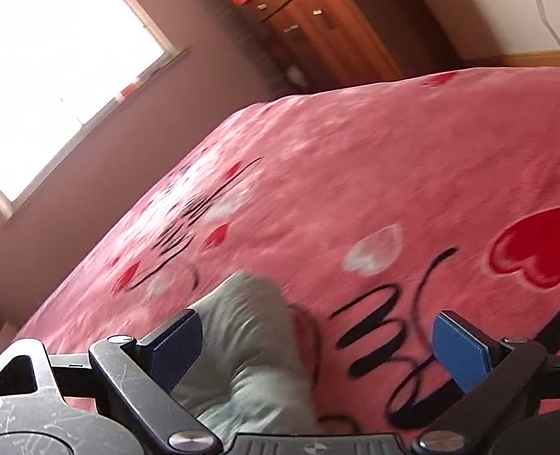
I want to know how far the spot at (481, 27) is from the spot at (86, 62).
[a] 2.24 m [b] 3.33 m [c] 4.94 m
[a] 2.24 m
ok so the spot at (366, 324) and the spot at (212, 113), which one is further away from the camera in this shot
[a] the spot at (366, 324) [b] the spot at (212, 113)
[b] the spot at (212, 113)
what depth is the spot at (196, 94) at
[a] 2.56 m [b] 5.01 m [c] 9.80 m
[a] 2.56 m
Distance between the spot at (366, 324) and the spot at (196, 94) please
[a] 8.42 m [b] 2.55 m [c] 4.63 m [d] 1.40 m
[b] 2.55 m
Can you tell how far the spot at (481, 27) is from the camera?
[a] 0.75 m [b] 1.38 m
[b] 1.38 m
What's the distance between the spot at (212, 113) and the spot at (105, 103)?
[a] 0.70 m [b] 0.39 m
[a] 0.70 m
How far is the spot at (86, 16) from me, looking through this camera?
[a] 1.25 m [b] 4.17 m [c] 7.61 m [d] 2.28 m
[d] 2.28 m
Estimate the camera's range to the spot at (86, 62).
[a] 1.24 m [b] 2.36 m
[b] 2.36 m
